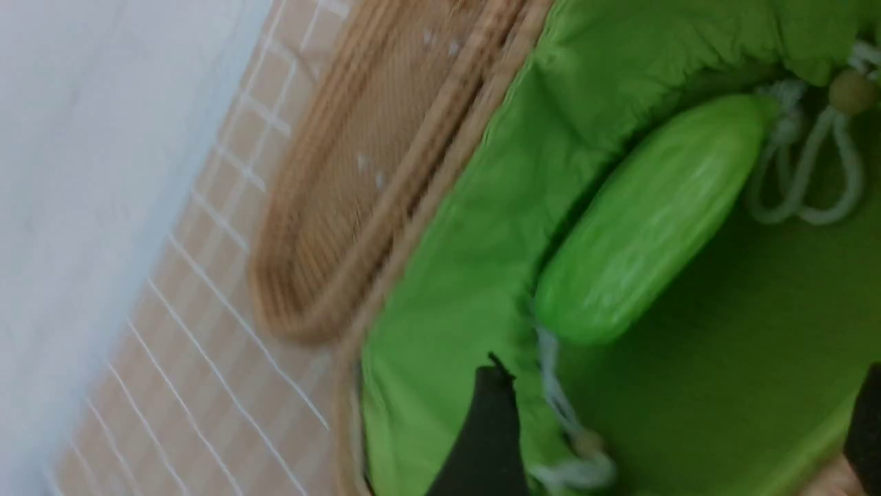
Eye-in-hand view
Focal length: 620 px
Tell me the width of the gourd located at 648,220 in the real world. Measure in cm. Leave out the unit.
4.3
Longest side of the gourd located at 648,220 — how long in cm? Leave out the unit.
11.3
Where along the depth axis is the gourd located at 648,220, counting from the camera in cm? Leave out the unit.
22.6
